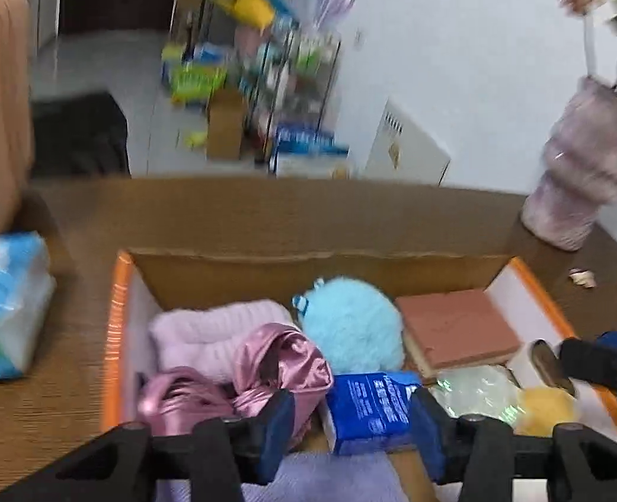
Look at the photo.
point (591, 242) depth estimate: 0.609 m
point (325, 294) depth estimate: 0.315 m
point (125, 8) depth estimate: 3.600 m
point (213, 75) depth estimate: 2.415 m
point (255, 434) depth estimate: 0.096 m
